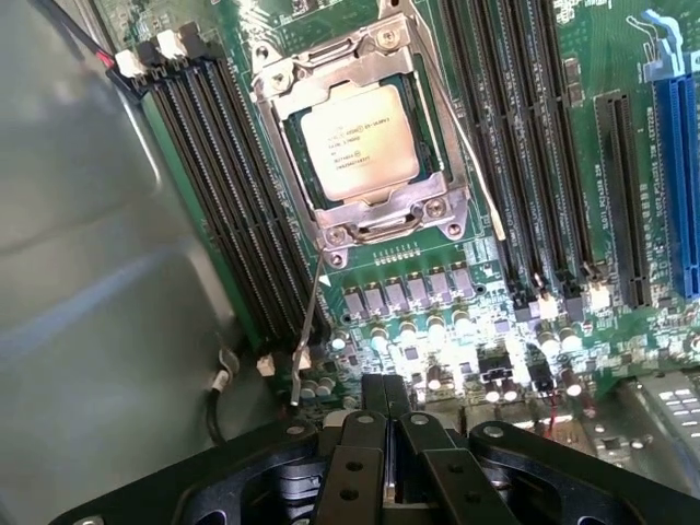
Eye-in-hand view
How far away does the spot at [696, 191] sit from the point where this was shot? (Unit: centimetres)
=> 16 centimetres
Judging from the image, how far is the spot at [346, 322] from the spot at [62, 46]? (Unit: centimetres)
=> 17 centimetres
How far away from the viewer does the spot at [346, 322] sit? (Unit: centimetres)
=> 22 centimetres
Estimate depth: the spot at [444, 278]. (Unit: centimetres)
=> 20 centimetres
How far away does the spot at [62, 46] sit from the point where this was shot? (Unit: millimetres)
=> 165 millimetres
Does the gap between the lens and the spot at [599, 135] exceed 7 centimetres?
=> yes
